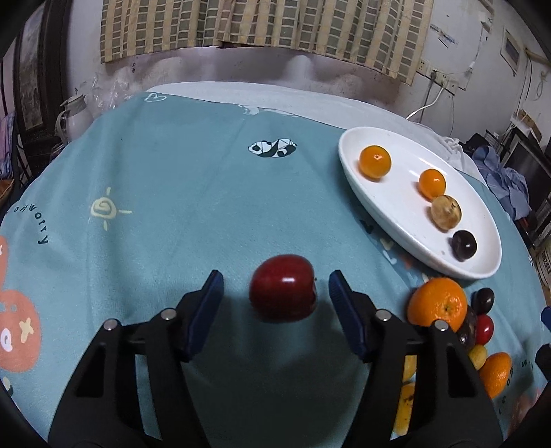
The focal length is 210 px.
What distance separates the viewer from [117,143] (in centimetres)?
19.3

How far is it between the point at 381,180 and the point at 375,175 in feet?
0.07

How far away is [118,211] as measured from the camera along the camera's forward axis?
13.7cm

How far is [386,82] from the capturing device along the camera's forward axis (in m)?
0.76

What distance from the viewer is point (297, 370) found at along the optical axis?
0.313 feet

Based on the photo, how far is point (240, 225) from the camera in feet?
0.52

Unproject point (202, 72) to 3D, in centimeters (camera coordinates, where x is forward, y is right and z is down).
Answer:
(74.9, -33.1, -66.0)

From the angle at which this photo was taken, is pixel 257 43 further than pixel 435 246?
Yes

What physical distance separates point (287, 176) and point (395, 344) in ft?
0.56

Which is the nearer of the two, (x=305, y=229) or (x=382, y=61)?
(x=305, y=229)

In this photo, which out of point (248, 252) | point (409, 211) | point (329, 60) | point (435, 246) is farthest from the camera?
point (329, 60)

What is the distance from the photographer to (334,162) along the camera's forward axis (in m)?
0.23

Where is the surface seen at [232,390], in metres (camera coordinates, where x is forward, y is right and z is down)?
(0.083, -0.022, 0.090)

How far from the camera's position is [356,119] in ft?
1.24

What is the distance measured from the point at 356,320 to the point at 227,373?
0.07m

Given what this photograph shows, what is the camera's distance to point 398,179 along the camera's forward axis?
0.24m

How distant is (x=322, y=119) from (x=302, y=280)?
322 mm

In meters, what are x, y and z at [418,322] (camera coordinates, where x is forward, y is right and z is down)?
(0.101, 0.091, 0.066)

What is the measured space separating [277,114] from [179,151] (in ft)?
0.55

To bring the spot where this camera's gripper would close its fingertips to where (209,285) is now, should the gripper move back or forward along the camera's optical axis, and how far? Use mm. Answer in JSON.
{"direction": "back", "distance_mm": 31}

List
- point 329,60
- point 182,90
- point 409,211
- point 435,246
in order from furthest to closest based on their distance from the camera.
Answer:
point 329,60 → point 182,90 → point 409,211 → point 435,246

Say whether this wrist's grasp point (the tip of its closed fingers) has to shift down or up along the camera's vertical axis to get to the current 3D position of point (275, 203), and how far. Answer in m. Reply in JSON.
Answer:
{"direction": "up", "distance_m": 0.047}

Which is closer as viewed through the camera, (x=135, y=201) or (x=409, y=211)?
(x=135, y=201)

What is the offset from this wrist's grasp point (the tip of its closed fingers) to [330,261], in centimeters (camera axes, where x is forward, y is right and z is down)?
(1.6, 3.9, -0.4)

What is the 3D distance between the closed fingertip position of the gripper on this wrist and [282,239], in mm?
31

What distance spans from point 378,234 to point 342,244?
0.04 metres

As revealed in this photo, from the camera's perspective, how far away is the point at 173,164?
7.61 inches
